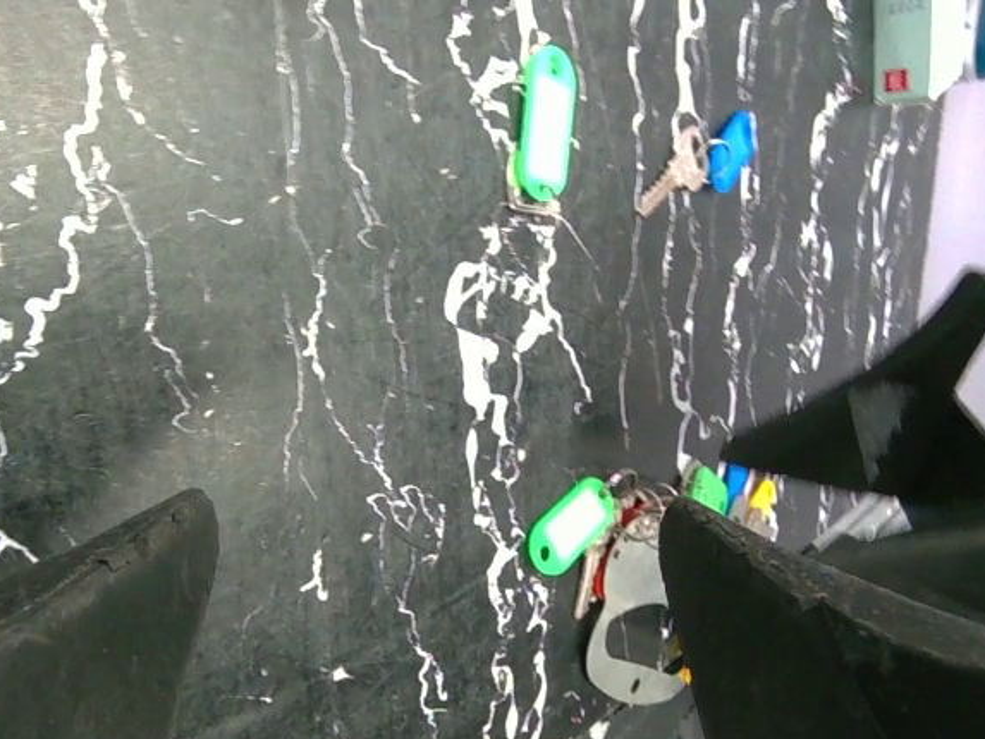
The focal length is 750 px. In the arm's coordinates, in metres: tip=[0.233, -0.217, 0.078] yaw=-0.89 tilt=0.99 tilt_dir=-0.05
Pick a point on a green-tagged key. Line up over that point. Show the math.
Green-tagged key: pixel (580, 516)
Spot straight below the gripper: (263, 452)
Error right in the picture ≈ 0.137 m
Error up in the picture ≈ -0.049 m
Picture right, in the arm's axes = (cos(yaw), sin(yaw)) = (cos(-0.89), sin(-0.89)) = (0.629, -0.777)
Picture up, in the arm's axes = (-sin(yaw), cos(yaw)) = (0.777, 0.629)
Move = error right · picture right + error up · picture up = 0.137 · (0.629, -0.777) + (-0.049) · (0.777, 0.629) = (0.048, -0.137) m
Target = tip + move = (0.233, -0.217) + (0.048, -0.137) = (0.281, -0.354) m
Distance to move = √(0.048² + (-0.137)²) = 0.145 m
Lined up already (within 0.02 m)? 0.145 ≥ 0.02, so no
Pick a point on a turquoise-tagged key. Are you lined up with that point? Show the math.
Turquoise-tagged key: pixel (549, 76)
Spot straight below the gripper: (263, 452)
Error right in the picture ≈ 0.109 m
Error up in the picture ≈ 0.109 m
Picture right, in the arm's axes = (cos(yaw), sin(yaw)) = (cos(-0.89), sin(-0.89)) = (0.629, -0.777)
Picture up, in the arm's axes = (-sin(yaw), cos(yaw)) = (0.777, 0.629)
Move = error right · picture right + error up · picture up = 0.109 · (0.629, -0.777) + 0.109 · (0.777, 0.629) = (0.153, -0.016) m
Target = tip + move = (0.233, -0.217) + (0.153, -0.016) = (0.386, -0.233) m
Distance to move = √(0.153² + (-0.016)²) = 0.154 m
Lined up (within 0.02 m)? 0.154 ≥ 0.02, so no
